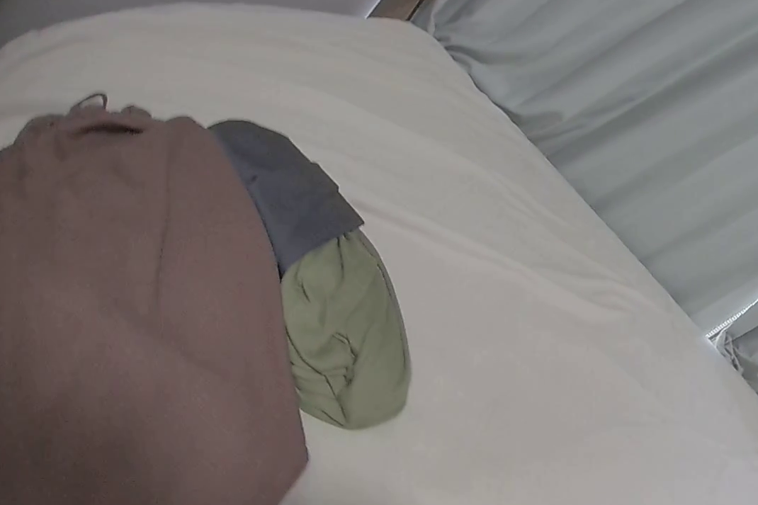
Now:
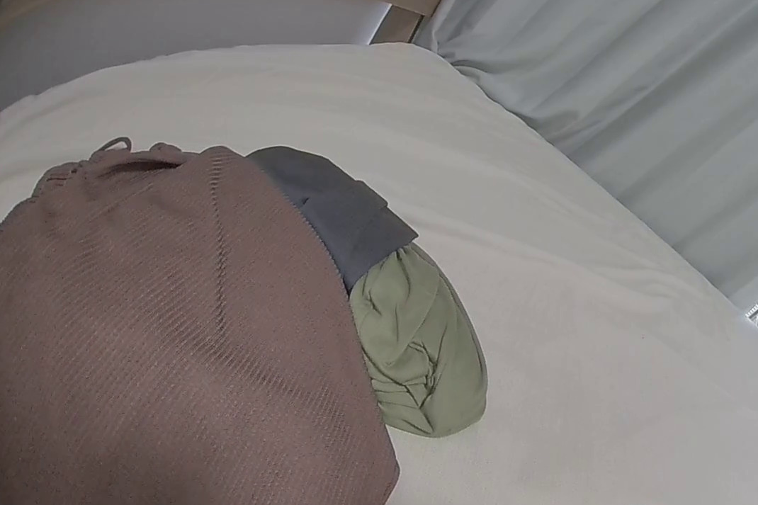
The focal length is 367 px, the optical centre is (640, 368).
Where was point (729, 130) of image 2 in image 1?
[710, 151]
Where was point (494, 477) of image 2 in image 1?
[406, 475]
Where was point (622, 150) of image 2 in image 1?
[602, 157]
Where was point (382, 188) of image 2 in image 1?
[339, 172]
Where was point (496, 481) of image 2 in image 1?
[407, 480]
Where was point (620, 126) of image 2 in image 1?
[603, 133]
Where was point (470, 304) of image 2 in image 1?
[409, 298]
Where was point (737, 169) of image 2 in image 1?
[713, 191]
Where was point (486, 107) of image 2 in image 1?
[471, 97]
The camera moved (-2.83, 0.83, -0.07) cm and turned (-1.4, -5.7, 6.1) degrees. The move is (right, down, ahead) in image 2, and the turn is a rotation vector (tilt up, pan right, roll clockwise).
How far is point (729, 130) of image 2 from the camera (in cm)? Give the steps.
Match in image 1: (710, 151)
Lens distortion: too large to triangulate
Estimated depth ≈ 95.6 cm
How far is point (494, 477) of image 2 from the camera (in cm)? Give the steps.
Match in image 1: (406, 475)
Lens distortion: too large to triangulate
Estimated depth ≈ 23.3 cm
